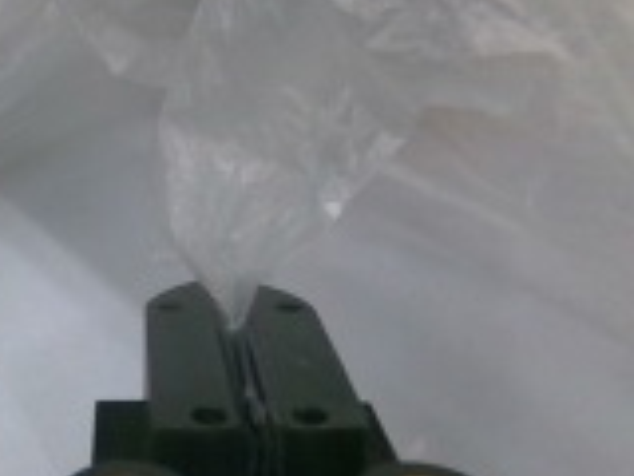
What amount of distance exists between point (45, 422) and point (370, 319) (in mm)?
86

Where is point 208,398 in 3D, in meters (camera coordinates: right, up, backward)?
(-0.011, -0.016, -0.083)

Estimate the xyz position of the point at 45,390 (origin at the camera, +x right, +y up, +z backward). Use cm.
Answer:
(-7.0, -3.9, -21.2)

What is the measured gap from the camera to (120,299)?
0.231 meters

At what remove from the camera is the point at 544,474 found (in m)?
0.195

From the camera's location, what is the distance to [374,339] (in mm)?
220

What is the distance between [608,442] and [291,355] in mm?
121

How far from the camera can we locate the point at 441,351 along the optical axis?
0.215 meters

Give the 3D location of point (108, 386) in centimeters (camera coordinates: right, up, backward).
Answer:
(-5.3, -3.8, -21.3)

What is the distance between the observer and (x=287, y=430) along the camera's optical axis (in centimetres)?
8.0

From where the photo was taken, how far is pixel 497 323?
0.214m

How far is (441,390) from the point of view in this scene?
0.210 metres

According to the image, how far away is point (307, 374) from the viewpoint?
3.55 inches

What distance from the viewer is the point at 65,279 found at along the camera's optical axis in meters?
0.233

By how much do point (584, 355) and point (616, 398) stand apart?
0.039 ft
